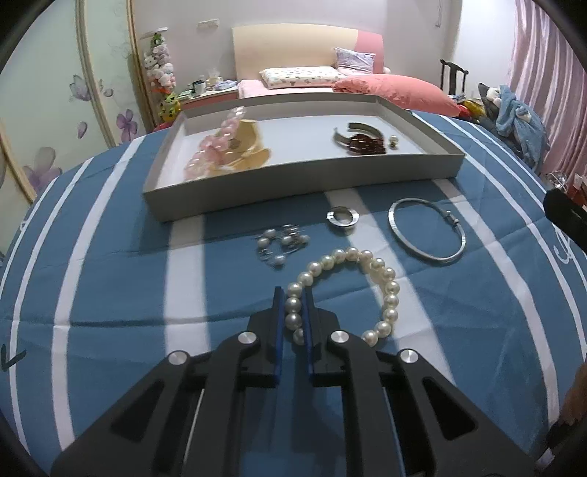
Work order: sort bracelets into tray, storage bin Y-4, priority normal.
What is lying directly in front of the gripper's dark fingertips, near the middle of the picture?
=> It is a string of pearl-like white beads.
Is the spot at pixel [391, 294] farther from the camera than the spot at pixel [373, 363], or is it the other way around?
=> The spot at pixel [391, 294]
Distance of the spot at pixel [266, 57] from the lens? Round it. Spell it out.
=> Fifty-nine inches
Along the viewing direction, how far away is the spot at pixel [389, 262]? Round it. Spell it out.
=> Six inches
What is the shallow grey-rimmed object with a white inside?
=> It is a rectangular tray with some jewelry in it.
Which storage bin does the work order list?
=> The work order lists storage bin Y-4.
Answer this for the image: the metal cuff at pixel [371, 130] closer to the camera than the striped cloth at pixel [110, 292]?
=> No
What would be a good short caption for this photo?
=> A robot gripper reaches toward jewelry laid out on a blue and white striped cloth in a bedroom.
